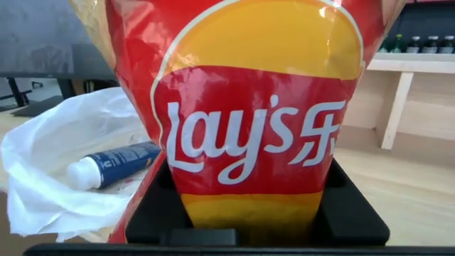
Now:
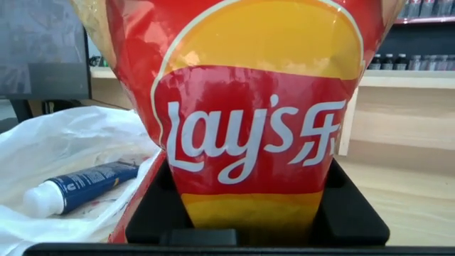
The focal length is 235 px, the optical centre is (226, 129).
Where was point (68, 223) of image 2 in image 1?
[104, 198]
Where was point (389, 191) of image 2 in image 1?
[442, 193]
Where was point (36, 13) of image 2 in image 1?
out of view
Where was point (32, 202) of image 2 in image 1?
[73, 175]
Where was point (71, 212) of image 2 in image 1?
[108, 187]
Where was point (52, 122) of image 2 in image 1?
[91, 101]
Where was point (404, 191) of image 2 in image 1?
out of view
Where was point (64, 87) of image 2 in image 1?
[102, 67]
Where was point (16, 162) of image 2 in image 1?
[60, 137]
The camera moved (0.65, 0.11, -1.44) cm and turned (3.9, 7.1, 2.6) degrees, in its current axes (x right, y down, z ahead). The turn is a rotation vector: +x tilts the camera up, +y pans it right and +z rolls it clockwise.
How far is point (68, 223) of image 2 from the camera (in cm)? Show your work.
In image 1: (104, 198)
Lens distortion: small
With the camera's turn undone = (104, 198) rotated by (-3.9, -7.1, -2.6) degrees = (65, 229)
Parallax in y = 229 - 223 = 6 px, too small to triangulate
Estimated depth ~ 30.6 cm
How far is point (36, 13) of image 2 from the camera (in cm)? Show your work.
In image 1: out of view, so can't triangulate
Estimated depth ~ 66.6 cm
